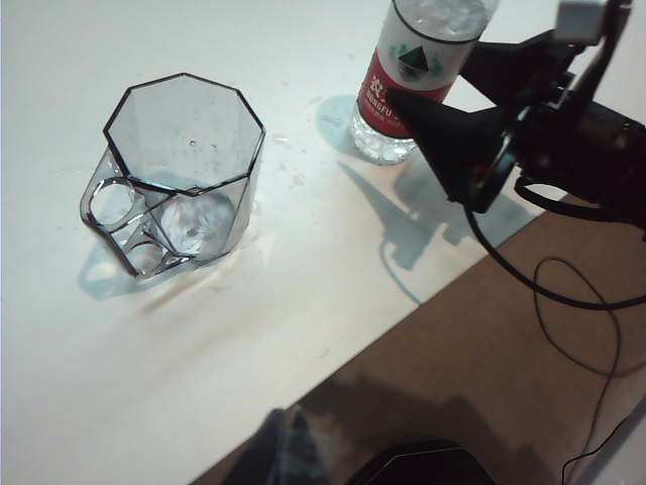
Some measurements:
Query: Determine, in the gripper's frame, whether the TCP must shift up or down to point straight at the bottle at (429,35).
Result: up
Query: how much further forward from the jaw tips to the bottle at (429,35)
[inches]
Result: 9.8
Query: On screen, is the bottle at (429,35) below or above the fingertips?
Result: above
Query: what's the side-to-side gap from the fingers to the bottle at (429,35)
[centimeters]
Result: right 6.7
